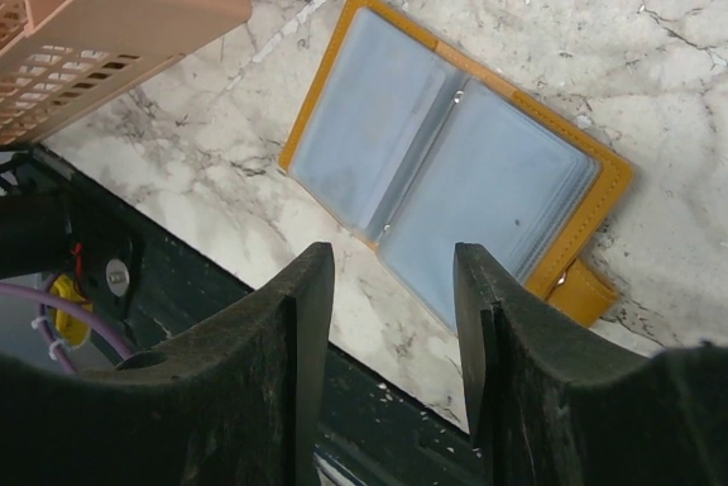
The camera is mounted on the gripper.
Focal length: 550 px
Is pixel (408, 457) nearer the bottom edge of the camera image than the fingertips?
Yes.
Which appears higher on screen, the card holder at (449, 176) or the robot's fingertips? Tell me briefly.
In the 2D image, the card holder at (449, 176) appears higher than the robot's fingertips.
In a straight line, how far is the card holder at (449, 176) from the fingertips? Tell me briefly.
The gap is 89 mm.
